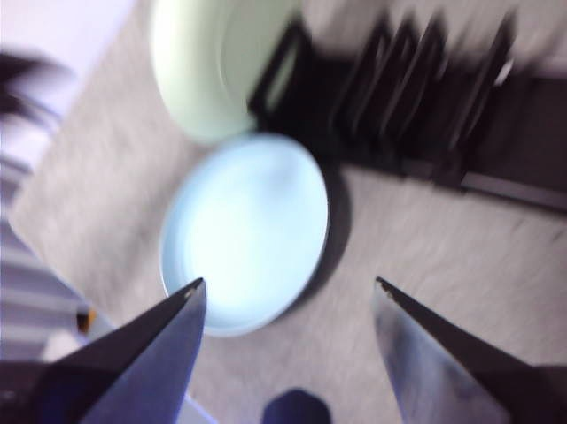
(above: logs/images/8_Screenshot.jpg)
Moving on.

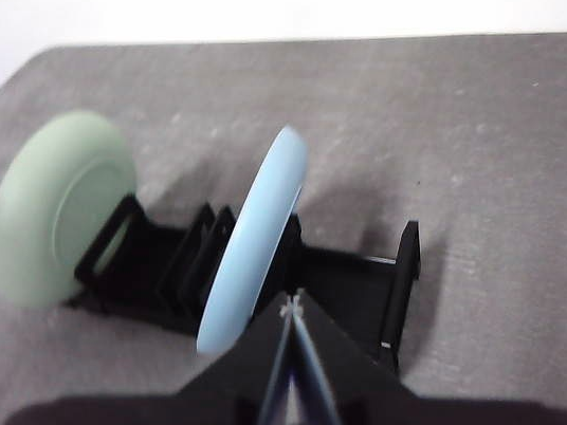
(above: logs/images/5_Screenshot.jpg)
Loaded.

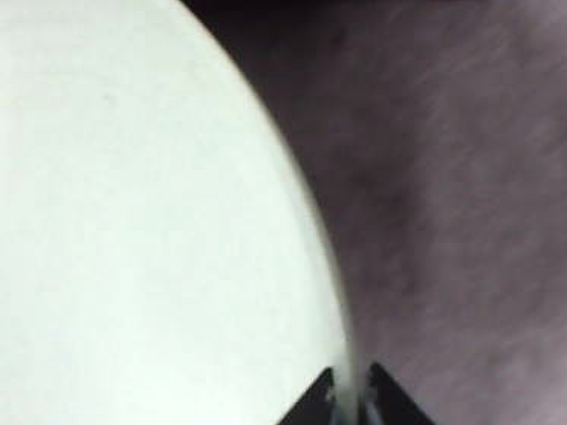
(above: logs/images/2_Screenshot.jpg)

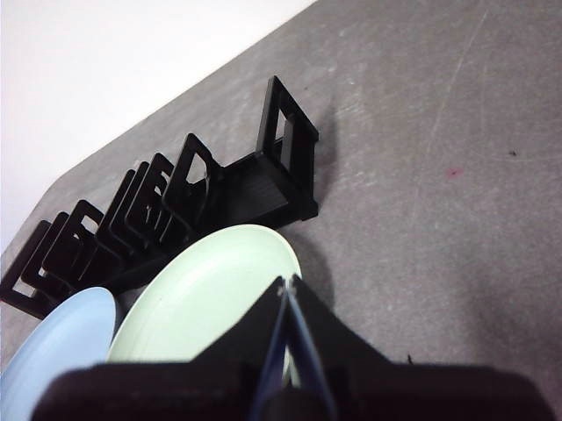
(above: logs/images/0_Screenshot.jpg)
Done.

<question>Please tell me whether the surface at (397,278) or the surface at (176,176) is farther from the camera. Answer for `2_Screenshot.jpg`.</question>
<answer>The surface at (397,278).</answer>
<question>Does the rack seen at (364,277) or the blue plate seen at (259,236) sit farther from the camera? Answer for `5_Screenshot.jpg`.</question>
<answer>The rack.</answer>
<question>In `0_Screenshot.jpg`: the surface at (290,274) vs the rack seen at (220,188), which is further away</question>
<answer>The rack seen at (220,188).</answer>
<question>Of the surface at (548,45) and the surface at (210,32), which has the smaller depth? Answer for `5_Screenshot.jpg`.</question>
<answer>The surface at (548,45).</answer>
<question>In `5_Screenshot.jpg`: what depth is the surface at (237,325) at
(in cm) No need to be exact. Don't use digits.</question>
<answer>Thirty-four centimetres.</answer>
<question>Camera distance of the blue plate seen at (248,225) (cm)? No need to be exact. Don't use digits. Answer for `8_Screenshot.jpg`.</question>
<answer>Forty-two centimetres.</answer>
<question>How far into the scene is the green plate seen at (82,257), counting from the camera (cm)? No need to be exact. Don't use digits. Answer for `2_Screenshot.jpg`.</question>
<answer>Eighteen centimetres.</answer>
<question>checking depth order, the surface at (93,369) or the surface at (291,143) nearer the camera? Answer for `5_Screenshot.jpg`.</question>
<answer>The surface at (291,143).</answer>
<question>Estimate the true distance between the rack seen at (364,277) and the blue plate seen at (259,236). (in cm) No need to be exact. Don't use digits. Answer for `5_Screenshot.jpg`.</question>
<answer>Nineteen centimetres.</answer>
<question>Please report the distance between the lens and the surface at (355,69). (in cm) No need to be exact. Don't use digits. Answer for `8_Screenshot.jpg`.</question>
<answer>Thirty-one centimetres.</answer>
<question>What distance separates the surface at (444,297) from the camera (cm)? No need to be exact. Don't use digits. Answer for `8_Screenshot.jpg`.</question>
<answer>Thirty centimetres.</answer>
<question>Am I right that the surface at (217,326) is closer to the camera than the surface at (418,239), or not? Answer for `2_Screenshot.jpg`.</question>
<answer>Yes.</answer>
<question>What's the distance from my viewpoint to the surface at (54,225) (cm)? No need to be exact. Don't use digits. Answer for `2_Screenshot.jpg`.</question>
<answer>Nineteen centimetres.</answer>
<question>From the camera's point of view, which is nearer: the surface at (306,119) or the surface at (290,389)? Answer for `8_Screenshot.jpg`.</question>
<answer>The surface at (290,389).</answer>
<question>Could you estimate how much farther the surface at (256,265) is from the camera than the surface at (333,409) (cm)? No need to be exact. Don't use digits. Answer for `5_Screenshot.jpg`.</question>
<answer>Twenty-four centimetres.</answer>
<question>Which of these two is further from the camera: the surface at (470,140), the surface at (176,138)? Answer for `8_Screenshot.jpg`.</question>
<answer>The surface at (176,138).</answer>
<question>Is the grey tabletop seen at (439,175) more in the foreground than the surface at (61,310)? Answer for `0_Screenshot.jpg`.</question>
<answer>Yes.</answer>
